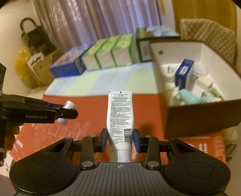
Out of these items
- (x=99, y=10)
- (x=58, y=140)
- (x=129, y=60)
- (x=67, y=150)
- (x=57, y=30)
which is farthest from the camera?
(x=57, y=30)

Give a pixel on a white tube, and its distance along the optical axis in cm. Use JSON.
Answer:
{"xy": [120, 118], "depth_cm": 15.8}

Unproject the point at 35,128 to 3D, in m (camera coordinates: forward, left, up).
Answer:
(0.378, 0.365, -0.104)

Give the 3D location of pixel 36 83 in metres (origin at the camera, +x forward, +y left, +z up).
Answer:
(1.294, 1.217, 0.298)

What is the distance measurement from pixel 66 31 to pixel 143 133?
188.3cm

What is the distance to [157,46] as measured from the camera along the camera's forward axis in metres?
0.393

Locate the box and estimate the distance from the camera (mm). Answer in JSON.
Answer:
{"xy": [203, 118], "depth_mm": 170}

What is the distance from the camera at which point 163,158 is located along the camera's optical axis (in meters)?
0.190

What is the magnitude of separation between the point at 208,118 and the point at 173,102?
11.5cm

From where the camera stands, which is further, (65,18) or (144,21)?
(65,18)

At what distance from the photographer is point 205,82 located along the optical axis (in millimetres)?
290

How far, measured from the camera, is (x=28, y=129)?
0.383 metres

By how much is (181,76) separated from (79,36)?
1698mm

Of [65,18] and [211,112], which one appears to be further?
[65,18]

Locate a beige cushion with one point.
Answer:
(211,36)

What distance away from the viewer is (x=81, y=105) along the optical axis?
0.407 meters

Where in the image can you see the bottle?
(70,105)

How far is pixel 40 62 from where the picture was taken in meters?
1.066

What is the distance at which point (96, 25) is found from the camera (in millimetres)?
1217

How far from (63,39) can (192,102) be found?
6.534 ft

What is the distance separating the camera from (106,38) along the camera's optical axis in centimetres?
63.9

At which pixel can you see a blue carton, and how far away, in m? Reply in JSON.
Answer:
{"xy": [183, 73], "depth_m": 0.283}
